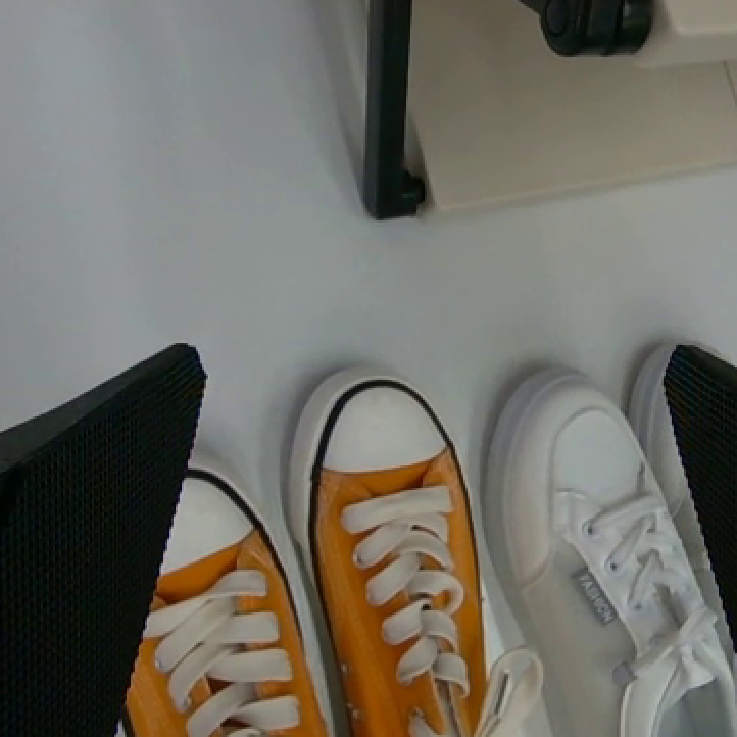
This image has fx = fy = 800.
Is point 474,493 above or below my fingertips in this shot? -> In the shot, point 474,493 is below the fingertips.
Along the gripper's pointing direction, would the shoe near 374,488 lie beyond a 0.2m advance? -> No.
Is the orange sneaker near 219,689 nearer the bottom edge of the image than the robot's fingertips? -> Yes.
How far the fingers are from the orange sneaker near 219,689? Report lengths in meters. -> Around 0.245m, I'd say.
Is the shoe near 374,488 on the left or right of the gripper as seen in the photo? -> Confirmed: left.
